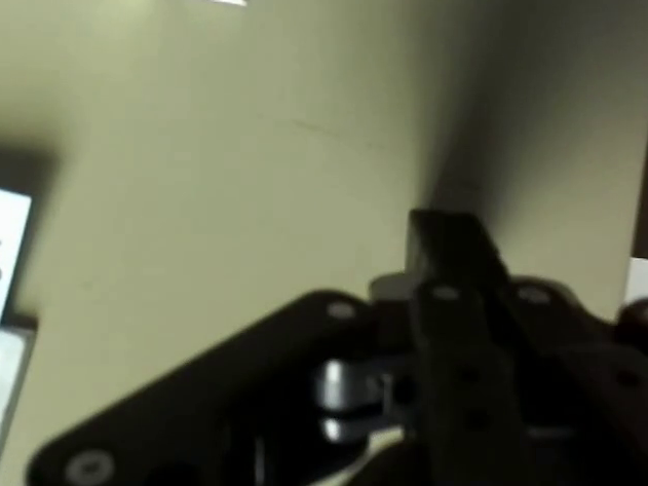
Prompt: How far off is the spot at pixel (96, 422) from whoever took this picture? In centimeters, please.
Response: Roughly 9.2 cm.

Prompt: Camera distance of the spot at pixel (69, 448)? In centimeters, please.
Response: Roughly 8.8 cm.

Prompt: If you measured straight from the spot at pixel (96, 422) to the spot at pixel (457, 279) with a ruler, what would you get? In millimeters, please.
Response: Roughly 69 mm.

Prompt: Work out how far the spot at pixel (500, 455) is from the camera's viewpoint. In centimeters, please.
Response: Roughly 8.4 cm.

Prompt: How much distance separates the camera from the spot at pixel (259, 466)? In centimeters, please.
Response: Roughly 10.7 cm.

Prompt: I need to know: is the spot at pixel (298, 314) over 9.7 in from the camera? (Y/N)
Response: N.

